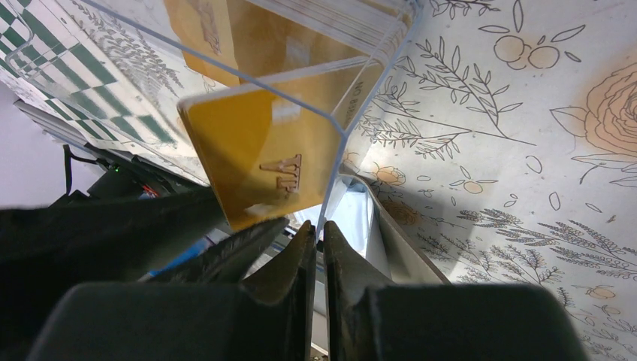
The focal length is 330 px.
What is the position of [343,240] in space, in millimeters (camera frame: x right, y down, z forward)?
(8, 20, 114)

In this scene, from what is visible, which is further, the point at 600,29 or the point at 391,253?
the point at 391,253

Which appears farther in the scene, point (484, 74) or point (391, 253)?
point (391, 253)

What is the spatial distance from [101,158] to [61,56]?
271 millimetres

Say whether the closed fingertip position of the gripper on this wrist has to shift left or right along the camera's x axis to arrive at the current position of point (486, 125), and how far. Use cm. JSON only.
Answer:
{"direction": "right", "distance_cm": 6.9}

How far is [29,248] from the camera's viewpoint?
0.090 metres

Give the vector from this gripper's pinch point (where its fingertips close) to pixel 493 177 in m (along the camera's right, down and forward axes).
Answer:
(0.082, -0.022, 0.003)

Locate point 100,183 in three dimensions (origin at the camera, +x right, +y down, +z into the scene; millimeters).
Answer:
(-341, -2, 497)

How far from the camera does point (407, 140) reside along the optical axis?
0.162m

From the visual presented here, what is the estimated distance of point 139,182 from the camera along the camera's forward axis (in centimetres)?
50.9

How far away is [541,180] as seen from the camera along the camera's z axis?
140 mm

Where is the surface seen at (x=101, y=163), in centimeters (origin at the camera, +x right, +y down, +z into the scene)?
(-36.6, -3.5, 53.6)

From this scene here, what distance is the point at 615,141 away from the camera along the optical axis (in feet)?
0.365

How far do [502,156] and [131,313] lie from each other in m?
0.148

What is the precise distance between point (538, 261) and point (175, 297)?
209mm

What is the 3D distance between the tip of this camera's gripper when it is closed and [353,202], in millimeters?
76

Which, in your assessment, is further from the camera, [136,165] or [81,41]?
[136,165]

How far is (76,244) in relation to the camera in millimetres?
97

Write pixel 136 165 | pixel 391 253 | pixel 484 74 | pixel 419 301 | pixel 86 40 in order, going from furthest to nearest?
pixel 136 165, pixel 86 40, pixel 391 253, pixel 484 74, pixel 419 301

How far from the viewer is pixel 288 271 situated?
0.285 feet

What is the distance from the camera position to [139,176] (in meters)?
0.495

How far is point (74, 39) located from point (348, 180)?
24.8 cm

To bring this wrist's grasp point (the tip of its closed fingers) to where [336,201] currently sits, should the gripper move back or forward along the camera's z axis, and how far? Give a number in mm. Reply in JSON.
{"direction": "forward", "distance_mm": 77}

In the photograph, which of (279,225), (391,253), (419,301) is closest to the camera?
(419,301)

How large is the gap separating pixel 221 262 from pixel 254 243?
0.015 m

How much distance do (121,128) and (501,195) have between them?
0.403 metres

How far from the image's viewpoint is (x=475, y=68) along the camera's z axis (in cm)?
11.6
